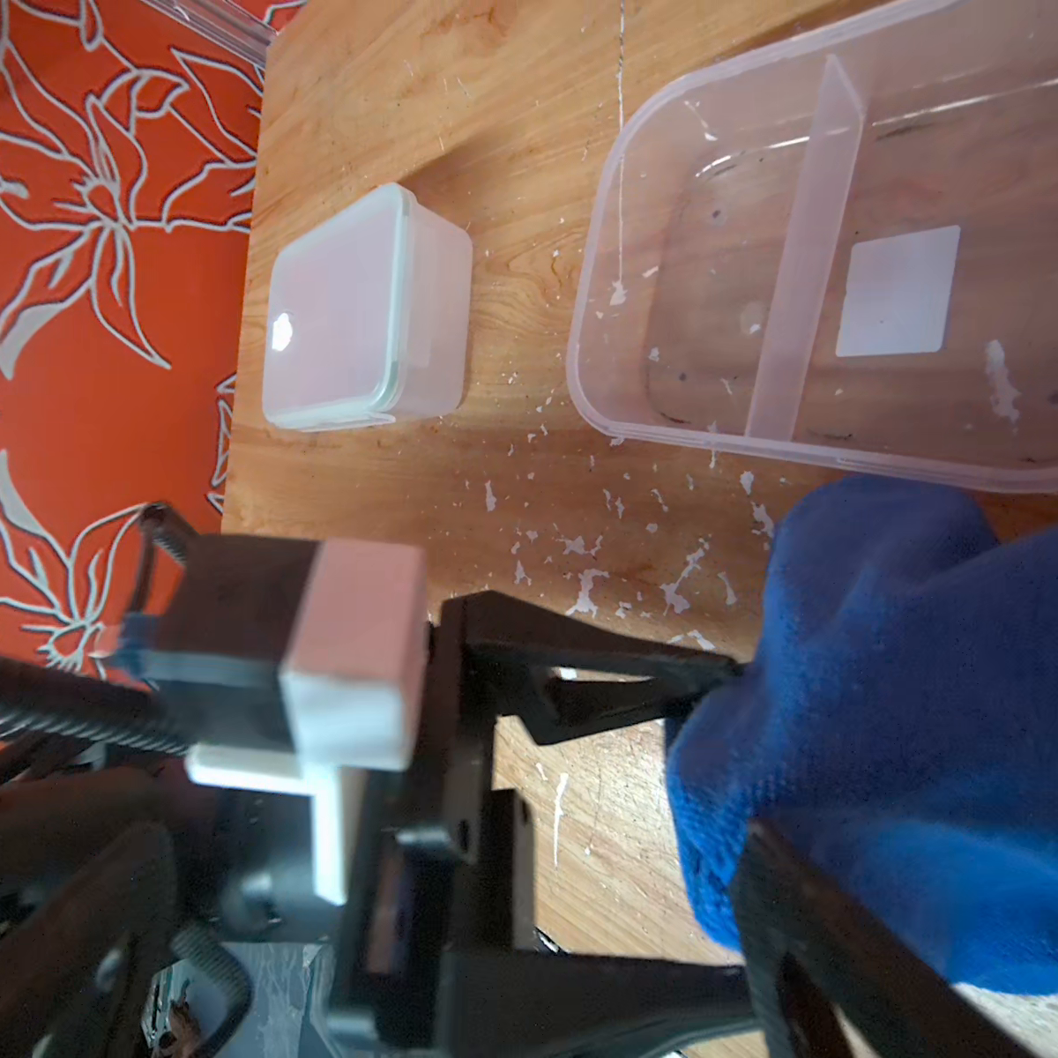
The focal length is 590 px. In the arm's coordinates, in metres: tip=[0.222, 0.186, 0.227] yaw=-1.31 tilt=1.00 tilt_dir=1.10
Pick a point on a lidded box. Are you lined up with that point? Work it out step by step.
Lidded box: at (356, 310)
Spot straight below the gripper: (677, 774)
Gap right in the image ≈ -0.253 m
Gap up in the image ≈ 0.218 m
Image right, in the arm's axes = (cos(yaw), sin(yaw)) = (cos(-1.31), sin(-1.31)) = (0.258, -0.966)
Image up, in the arm's axes = (-sin(yaw), cos(yaw)) = (0.966, 0.258)
Move = gap right × image right + gap up × image up = -0.253 × (0.258, -0.966) + 0.218 × (0.966, 0.258) = (0.145, 0.301) m
New position = tip + move = (0.222, 0.186) + (0.145, 0.301) = (0.367, 0.487) m
Length of the move = √(0.145² + 0.301²) = 0.334 m
Lined up (within 0.02 m)? 0.334 ≥ 0.02, so no
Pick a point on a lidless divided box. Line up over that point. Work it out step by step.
Lidless divided box: at (995, 182)
Spot straight below the gripper: (677, 774)
Gap right in the image ≈ 0.054 m
Gap up in the image ≈ 0.178 m
Image right, in the arm's axes = (cos(yaw), sin(yaw)) = (cos(-1.31), sin(-1.31)) = (0.258, -0.966)
Image up, in the arm's axes = (-sin(yaw), cos(yaw)) = (0.966, 0.258)
Move = gap right × image right + gap up × image up = 0.054 × (0.258, -0.966) + 0.178 × (0.966, 0.258) = (0.186, -0.006) m
New position = tip + move = (0.222, 0.186) + (0.186, -0.006) = (0.408, 0.180) m
Length of the move = √(0.186² + (-0.006)²) = 0.186 m
Lined up to begin with (within 0.02 m)? 0.186 ≥ 0.02, so no
